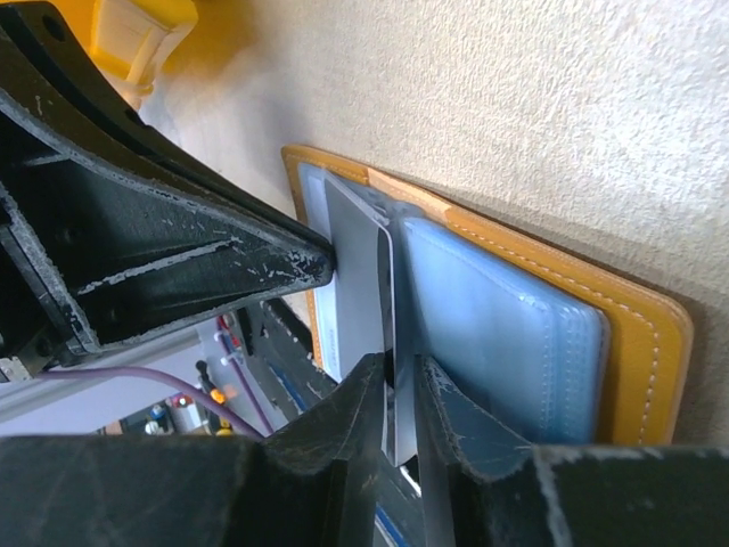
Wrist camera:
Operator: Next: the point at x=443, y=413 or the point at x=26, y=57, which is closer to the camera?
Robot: point at x=443, y=413
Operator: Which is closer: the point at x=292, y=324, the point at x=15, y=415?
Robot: point at x=292, y=324
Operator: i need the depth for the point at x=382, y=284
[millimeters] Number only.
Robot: 147
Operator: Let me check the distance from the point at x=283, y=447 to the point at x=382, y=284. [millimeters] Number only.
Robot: 77
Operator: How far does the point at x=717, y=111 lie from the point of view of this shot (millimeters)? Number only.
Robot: 62
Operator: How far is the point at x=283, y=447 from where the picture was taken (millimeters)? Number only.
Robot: 76
